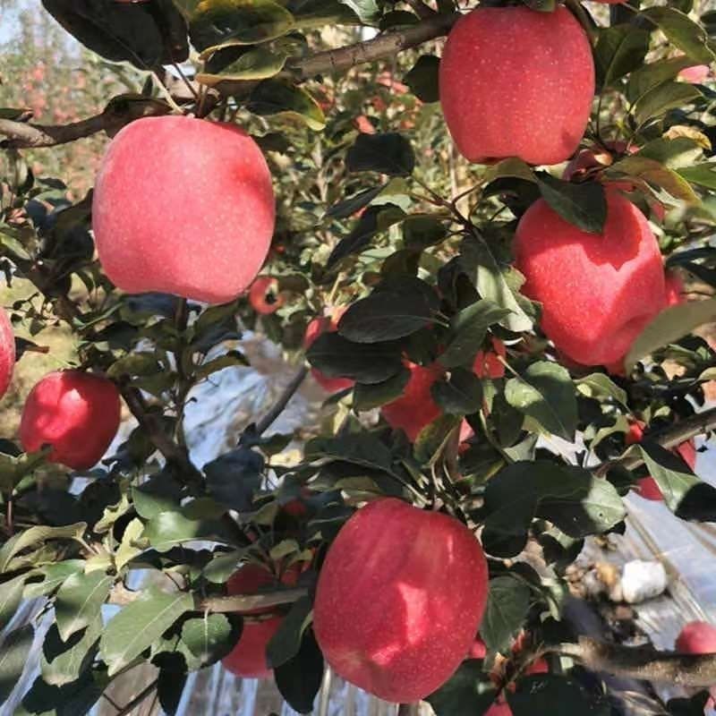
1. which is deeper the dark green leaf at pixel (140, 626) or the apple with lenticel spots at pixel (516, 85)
The dark green leaf is further.
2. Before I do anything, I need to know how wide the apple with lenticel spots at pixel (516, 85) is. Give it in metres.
Best guess: 0.07 m.
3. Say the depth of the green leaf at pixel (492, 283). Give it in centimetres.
57 cm or so.
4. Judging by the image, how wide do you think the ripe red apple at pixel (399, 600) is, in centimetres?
About 8 cm, judging by the image.
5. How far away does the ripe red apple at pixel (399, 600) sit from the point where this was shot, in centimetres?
Approximately 61 cm.
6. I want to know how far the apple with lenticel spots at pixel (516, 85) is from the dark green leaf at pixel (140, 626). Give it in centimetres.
Roughly 36 cm in a straight line.
